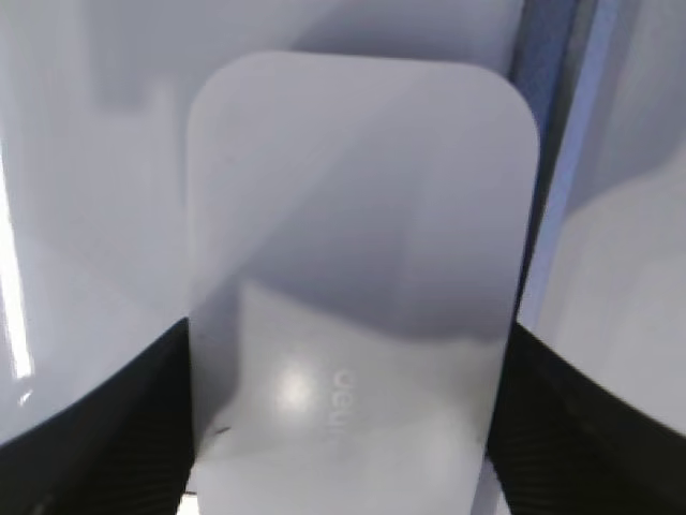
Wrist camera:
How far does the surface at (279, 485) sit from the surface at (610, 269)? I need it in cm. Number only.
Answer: 10.0
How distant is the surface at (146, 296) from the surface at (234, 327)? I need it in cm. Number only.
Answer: 5.5
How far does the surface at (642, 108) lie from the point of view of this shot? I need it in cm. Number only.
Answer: 12.4
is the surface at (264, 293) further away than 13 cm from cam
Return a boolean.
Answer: false
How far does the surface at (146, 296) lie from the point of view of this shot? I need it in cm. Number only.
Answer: 14.4
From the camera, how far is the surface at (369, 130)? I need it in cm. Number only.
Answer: 8.9
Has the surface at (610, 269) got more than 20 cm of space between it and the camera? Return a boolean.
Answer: false
